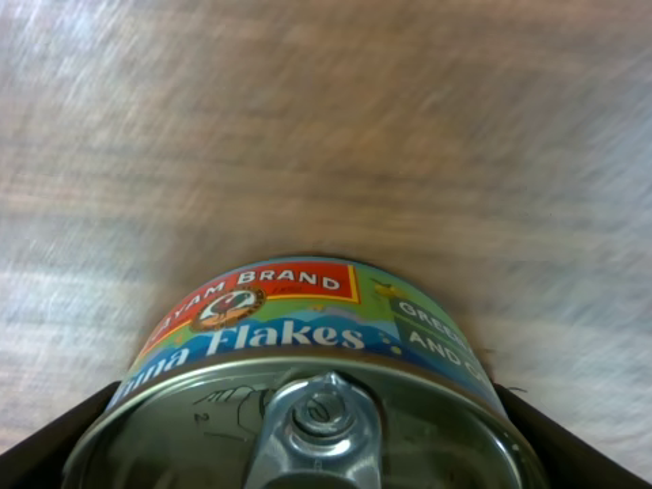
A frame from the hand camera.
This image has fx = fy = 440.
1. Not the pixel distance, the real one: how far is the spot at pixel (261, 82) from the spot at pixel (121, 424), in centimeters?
6.0
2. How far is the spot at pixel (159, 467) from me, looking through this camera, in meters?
0.072
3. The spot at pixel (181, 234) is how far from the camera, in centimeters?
8.4
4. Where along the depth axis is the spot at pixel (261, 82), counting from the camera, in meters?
0.073
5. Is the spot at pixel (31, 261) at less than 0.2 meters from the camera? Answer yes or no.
yes
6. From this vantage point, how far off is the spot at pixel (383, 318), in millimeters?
73
